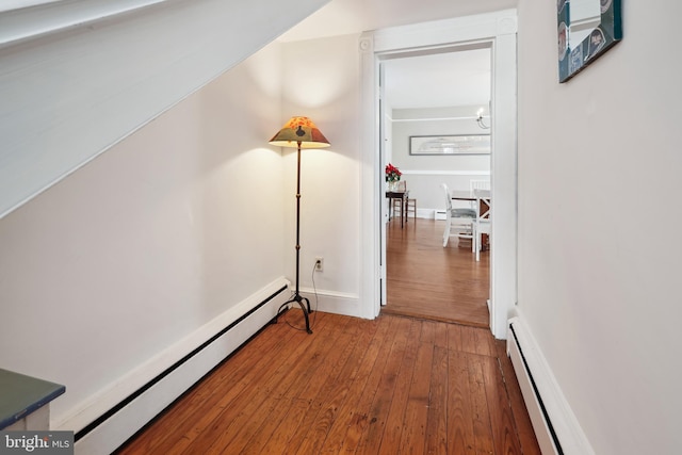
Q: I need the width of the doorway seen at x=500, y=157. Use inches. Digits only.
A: 38
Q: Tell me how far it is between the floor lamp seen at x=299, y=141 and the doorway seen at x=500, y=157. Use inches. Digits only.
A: 50
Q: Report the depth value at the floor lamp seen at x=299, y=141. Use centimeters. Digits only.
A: 265
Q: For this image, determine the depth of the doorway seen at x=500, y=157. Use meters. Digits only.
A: 2.66
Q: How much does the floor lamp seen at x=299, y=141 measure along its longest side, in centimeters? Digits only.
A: 138
